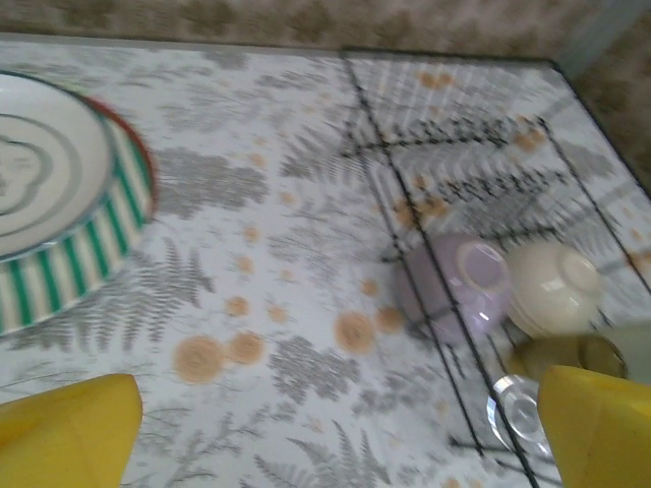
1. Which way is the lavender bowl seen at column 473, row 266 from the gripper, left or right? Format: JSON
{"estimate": "right"}
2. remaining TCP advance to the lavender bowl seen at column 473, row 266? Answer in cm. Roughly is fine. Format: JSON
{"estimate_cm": 25}
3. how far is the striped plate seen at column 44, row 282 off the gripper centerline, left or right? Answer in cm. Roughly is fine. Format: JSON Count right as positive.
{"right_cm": -23}
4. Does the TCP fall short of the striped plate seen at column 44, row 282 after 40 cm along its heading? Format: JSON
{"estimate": false}
